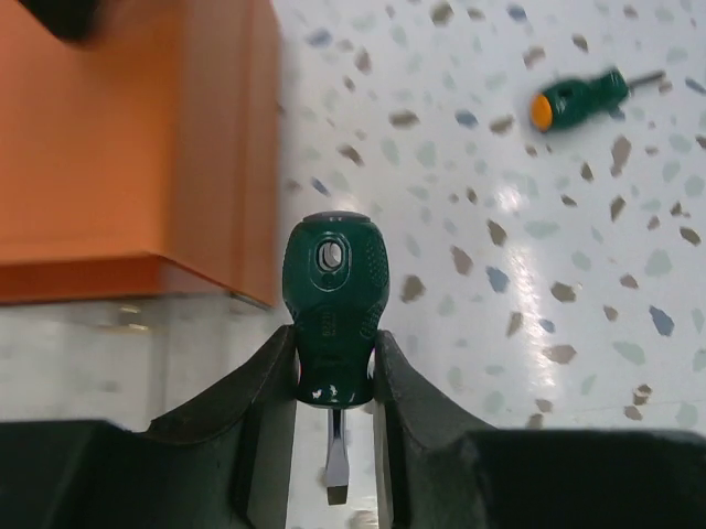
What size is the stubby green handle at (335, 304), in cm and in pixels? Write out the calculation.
Actual span ≈ 5.7 cm
Endpoints: (335, 212), (335, 407)
Span in the image = 407 - 212 = 195 px
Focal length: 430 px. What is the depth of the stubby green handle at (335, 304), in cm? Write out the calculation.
Distance from the camera = focal length * actual span / span in the image = 430 * 5.7 / 195 = 12.6 cm
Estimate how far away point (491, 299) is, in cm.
28.2
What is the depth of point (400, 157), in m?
0.31
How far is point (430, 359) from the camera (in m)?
0.28
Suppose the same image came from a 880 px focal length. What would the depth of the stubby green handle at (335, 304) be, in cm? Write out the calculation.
Distance from the camera = focal length * actual span / span in the image = 880 * 5.7 / 195 = 25.7 cm
